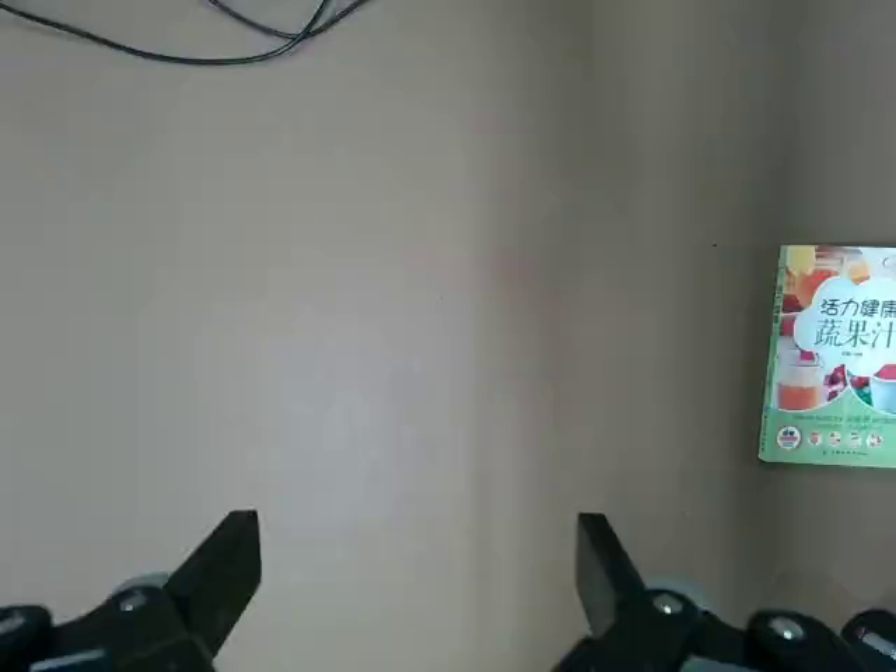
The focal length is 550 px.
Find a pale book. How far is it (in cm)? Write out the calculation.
Position in the image: (836, 350)
Edge pixels: (826, 464), (831, 245)
Size in the image = √((831 − 826)² + (464 − 245)²) = 219 px
Actual size ≈ 24.0 cm
Distance = focal length × actual size / size in the image = 550 × 24.0 / 219 = 60.3 cm
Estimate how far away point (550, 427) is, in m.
0.607
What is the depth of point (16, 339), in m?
0.587
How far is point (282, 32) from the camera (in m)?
0.551
